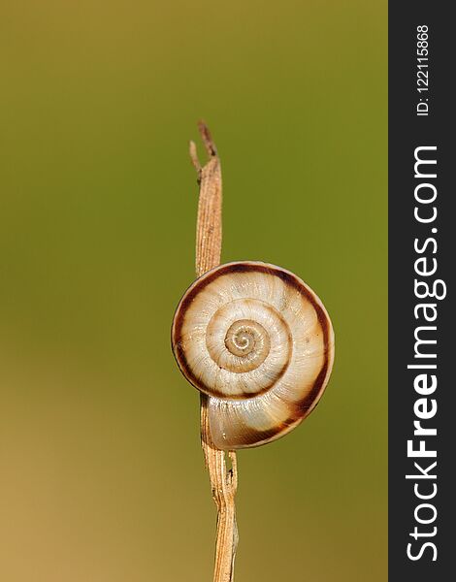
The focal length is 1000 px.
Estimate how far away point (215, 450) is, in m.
0.083
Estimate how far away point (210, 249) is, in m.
0.083
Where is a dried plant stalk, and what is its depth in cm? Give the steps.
Position in the image: (210, 451)
Opposite edges: (202, 125), (225, 579)
Span in the image = √((225 − 202)² + (579 − 125)²) = 455 px
Actual span ≈ 3.8 cm
Distance = focal length × actual span ÷ span in the image = 1000 × 3.8 ÷ 455 = 8.4 cm
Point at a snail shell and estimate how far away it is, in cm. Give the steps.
Position in the image: (253, 350)
Opposite edges: (240, 263), (269, 441)
Span in the image = √((269 − 240)² + (441 − 263)²) = 180 px
Actual span ≈ 1.5 cm
Distance = focal length × actual span ÷ span in the image = 1000 × 1.5 ÷ 180 = 8.3 cm
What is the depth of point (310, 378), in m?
0.083
